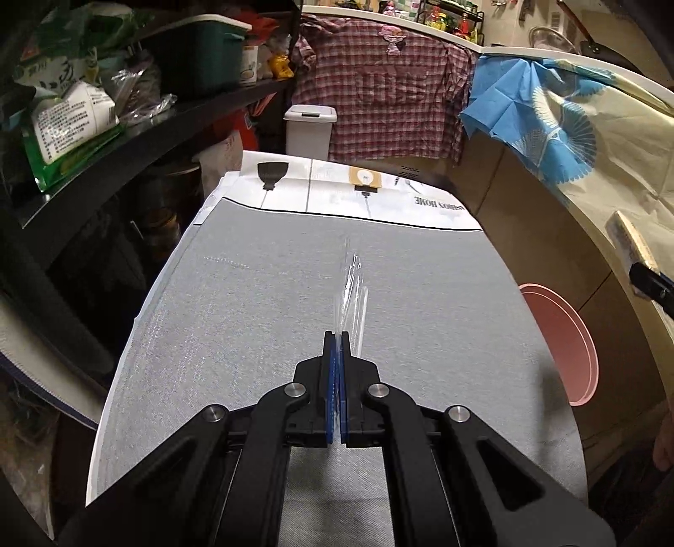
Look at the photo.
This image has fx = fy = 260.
- How much extra distance from the camera does pixel (397, 296) have compared with pixel (471, 381) in millimetres?
- 67 mm.
- Any table in view?
- Yes.
